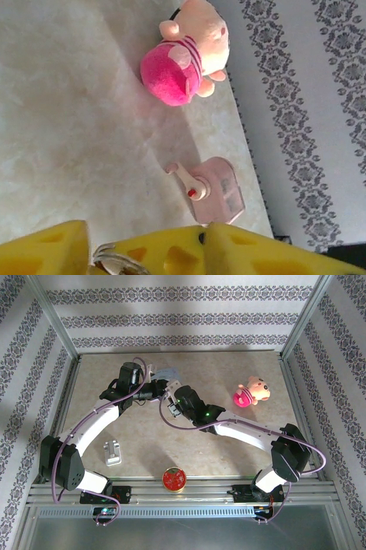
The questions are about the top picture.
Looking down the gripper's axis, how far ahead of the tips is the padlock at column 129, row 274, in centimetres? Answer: 0.6 cm forward.
